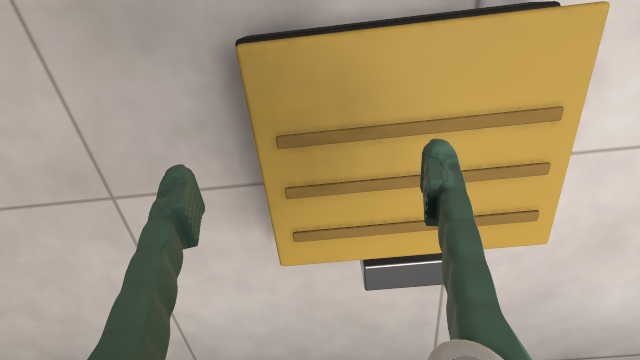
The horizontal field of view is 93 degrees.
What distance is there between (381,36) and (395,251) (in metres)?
0.205

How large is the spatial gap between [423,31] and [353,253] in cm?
21.2

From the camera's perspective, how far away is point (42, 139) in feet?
1.330

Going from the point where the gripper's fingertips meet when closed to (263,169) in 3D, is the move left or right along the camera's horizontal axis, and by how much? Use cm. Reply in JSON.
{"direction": "left", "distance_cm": 4.5}

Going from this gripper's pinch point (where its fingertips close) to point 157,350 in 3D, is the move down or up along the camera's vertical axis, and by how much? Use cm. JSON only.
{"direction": "down", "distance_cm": 5.3}

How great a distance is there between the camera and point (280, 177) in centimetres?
28.2

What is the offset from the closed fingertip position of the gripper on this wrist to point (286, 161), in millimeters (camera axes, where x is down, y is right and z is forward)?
(-15, -24, 98)

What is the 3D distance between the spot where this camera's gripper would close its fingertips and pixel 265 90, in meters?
0.107

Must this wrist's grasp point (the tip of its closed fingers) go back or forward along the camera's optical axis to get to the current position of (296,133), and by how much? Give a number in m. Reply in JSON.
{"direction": "forward", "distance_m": 0.087}

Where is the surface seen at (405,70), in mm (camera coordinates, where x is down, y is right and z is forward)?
(-86, 67, 242)

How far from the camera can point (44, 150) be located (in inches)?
16.26

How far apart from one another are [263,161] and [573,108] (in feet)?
0.871

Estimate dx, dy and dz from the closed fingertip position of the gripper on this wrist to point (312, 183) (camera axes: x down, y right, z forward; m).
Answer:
(0.005, -0.001, 0.108)

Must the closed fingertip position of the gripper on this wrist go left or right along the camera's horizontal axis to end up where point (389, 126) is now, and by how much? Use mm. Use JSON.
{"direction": "right", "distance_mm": 65}

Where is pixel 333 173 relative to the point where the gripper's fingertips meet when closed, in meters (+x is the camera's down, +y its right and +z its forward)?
(-0.004, 0.019, 0.104)

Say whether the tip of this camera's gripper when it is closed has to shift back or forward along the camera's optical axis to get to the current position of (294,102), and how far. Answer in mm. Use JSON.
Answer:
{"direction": "forward", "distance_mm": 76}

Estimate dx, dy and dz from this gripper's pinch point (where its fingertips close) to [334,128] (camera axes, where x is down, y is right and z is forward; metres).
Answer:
(-0.042, 0.019, 0.086)

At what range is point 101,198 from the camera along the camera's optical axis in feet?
1.478

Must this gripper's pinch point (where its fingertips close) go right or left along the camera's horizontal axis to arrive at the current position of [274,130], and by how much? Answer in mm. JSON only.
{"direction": "left", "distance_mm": 32}

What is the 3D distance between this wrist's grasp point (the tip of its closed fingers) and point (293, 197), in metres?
0.113
